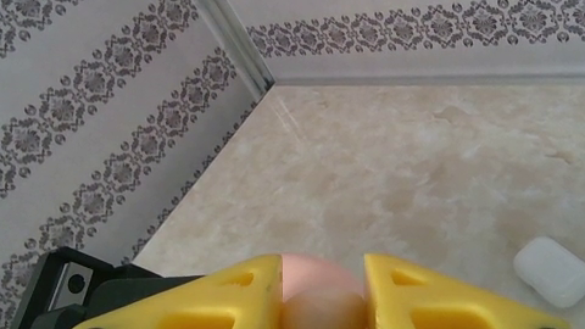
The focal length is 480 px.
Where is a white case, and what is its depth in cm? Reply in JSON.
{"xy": [553, 273], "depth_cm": 39.2}
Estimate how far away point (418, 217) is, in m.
0.519
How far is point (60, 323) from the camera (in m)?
0.131
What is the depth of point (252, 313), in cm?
6.8
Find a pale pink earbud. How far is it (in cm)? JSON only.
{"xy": [319, 297], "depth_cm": 9.5}
